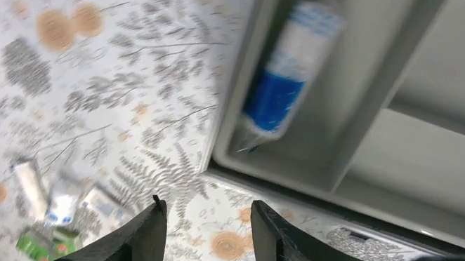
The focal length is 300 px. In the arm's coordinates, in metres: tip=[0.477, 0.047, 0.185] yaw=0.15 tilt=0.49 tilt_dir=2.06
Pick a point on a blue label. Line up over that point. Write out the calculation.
Blue label: pixel (278, 88)
Going straight down, the gripper lands at: (226, 155)
Gap right in the picture: about 0.030 m
Gap up in the picture: about 0.047 m
Picture right, in the arm's axes = (cos(yaw), sin(yaw)) = (cos(0.15), sin(0.15)) = (0.989, 0.149)
Picture up, in the arm's axes = (-sin(yaw), cos(yaw)) = (-0.149, 0.989)
Move = gap right * picture right + gap up * picture up = 0.030 * (0.989, 0.149) + 0.047 * (-0.149, 0.989) = (0.023, 0.051) m
Target = tip + move = (0.477, 0.047) + (0.023, 0.051) = (0.500, 0.098) m
Length of the move = sqrt(0.023^2 + 0.051^2) = 0.056 m
Lined up already (within 0.02 m)? 0.056 >= 0.02, so no
